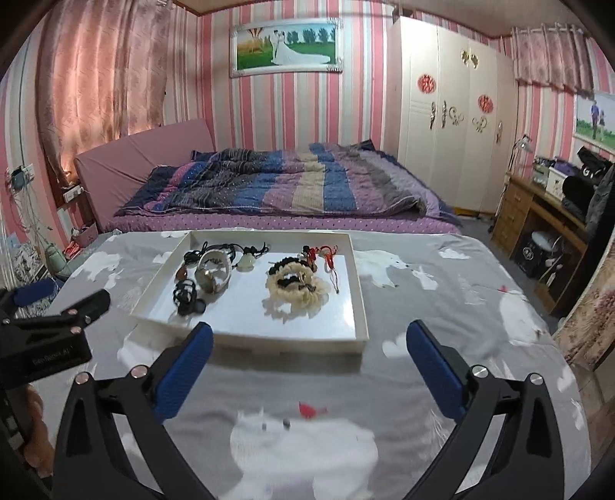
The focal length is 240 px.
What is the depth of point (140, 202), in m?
1.29
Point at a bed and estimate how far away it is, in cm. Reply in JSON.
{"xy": [288, 184], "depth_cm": 141.6}
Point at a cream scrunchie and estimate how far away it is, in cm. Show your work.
Position in the image: (298, 290)
Endpoints: (269, 275), (328, 293)
Apparent span = sqrt((328 - 269)**2 + (293 - 275)**2) = 62 px
Real span ~ 9.1 cm
Distance = focal length * real span / apparent span = 240 * 9.1 / 62 = 35.2 cm
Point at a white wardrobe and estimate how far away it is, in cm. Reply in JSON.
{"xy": [454, 112], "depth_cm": 177.8}
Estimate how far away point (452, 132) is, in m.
1.91
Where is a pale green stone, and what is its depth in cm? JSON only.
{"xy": [246, 262], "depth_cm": 40.7}
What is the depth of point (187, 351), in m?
0.08
